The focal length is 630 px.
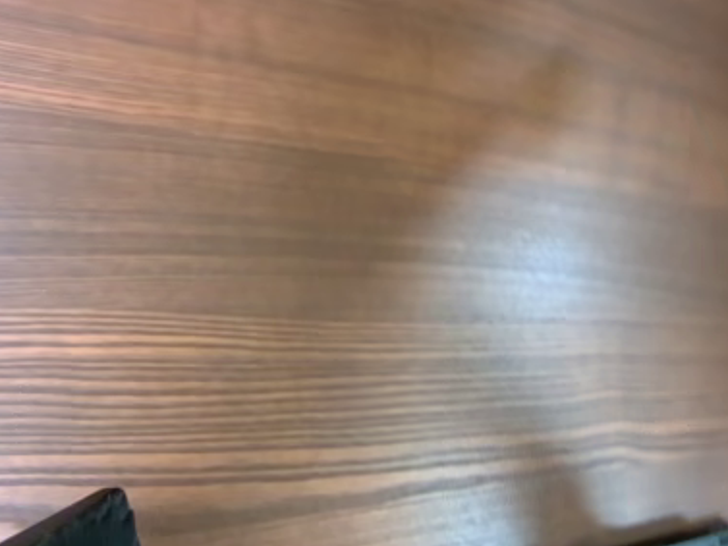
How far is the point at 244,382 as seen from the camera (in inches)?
17.46

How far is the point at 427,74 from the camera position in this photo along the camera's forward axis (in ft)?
1.616

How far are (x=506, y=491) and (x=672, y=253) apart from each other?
0.287 metres

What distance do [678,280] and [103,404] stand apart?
1.703ft

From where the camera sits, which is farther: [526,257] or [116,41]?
[526,257]

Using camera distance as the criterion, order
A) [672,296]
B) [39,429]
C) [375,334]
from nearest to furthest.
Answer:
[39,429]
[375,334]
[672,296]

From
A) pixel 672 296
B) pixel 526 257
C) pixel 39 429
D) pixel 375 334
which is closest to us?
pixel 39 429

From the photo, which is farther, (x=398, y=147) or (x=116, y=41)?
(x=398, y=147)

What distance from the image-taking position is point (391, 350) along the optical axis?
483 millimetres

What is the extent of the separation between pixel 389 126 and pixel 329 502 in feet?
0.938

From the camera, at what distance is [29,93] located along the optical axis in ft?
1.308

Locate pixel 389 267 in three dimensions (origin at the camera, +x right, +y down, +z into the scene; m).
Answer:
(0.020, -0.004, 0.482)

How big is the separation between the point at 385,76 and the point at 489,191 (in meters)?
0.124

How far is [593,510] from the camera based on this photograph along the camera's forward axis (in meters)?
0.561

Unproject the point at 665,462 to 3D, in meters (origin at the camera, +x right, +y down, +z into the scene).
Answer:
(0.305, 0.192, 0.595)

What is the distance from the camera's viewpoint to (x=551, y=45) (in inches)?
21.11

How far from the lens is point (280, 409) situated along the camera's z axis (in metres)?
0.453

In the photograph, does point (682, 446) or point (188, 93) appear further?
point (682, 446)

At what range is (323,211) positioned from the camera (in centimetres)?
46.4

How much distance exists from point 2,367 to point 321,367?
0.194 metres

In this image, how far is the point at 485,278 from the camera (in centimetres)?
51.4

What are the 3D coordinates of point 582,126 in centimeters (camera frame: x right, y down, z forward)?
(19.6, -13.2, 54.9)

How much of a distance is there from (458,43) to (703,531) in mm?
555
